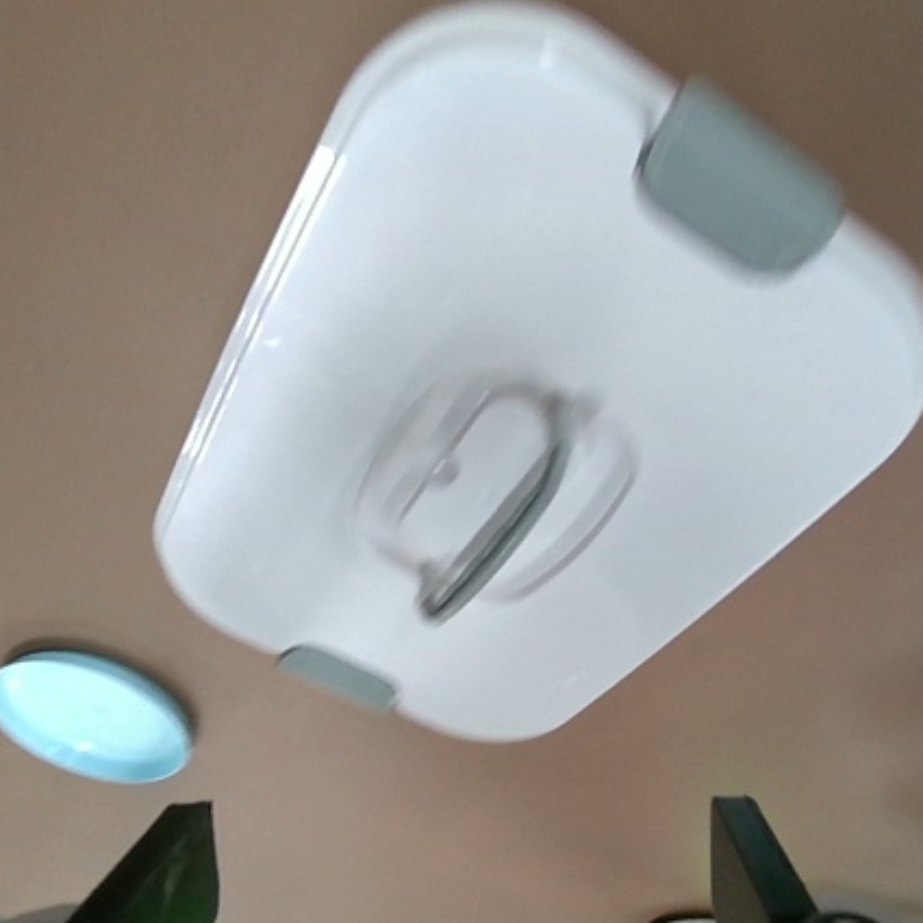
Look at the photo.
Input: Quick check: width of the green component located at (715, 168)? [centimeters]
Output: That'd be about 3.7 cm.
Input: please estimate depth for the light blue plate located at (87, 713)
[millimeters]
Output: It's roughly 778 mm from the lens.
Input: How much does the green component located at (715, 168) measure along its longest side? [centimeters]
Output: Around 6.5 cm long.
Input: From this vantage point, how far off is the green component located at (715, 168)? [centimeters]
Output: Somewhere near 25.4 cm.
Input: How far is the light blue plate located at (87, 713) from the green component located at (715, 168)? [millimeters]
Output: Roughly 758 mm.
